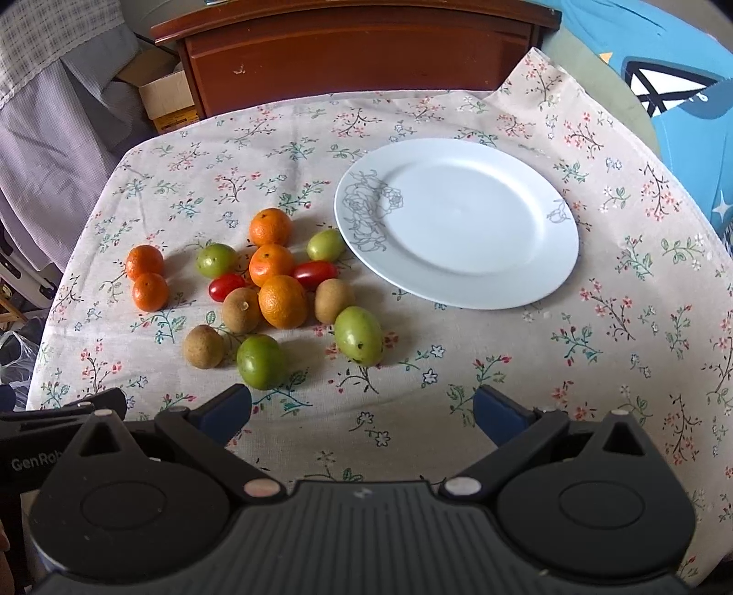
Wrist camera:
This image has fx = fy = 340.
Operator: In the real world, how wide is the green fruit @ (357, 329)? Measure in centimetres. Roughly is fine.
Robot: 3 centimetres
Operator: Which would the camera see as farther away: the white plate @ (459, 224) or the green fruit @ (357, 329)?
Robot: The white plate
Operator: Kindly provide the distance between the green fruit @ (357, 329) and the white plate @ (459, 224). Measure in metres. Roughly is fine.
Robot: 0.13 metres
